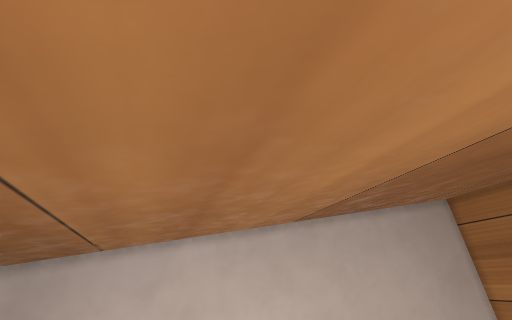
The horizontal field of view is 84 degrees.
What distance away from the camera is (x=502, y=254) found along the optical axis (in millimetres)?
1296

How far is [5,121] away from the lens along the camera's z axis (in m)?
0.20

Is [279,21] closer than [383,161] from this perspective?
Yes

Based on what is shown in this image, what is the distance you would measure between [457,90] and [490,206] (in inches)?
55.04

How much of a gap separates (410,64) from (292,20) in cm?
12.5

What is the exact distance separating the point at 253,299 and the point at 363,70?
97.2 centimetres

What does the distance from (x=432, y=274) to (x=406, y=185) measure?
0.76 meters

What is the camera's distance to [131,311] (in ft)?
2.88

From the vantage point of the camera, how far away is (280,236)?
1133 millimetres

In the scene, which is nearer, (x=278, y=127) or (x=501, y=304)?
(x=278, y=127)

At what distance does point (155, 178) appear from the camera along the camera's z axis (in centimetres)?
37.2

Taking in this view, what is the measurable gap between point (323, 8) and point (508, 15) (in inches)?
5.63

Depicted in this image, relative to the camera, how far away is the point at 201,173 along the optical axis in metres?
0.39

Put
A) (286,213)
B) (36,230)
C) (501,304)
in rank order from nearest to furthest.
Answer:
(36,230), (286,213), (501,304)

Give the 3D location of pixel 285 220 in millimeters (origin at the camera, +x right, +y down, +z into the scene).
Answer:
(112, 229, 1070)

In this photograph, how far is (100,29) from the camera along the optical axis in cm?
14.7

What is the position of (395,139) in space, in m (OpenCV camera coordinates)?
(0.201, -0.030, 0.408)

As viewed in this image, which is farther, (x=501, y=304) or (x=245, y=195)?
(x=501, y=304)

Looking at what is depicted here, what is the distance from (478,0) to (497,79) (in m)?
0.15

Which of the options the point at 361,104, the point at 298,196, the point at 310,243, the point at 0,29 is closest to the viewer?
the point at 0,29

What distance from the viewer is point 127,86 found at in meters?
0.19

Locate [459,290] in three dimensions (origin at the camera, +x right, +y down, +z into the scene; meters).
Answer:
(0.950, 0.609, 1.321)

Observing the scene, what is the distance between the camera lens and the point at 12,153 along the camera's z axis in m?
0.25
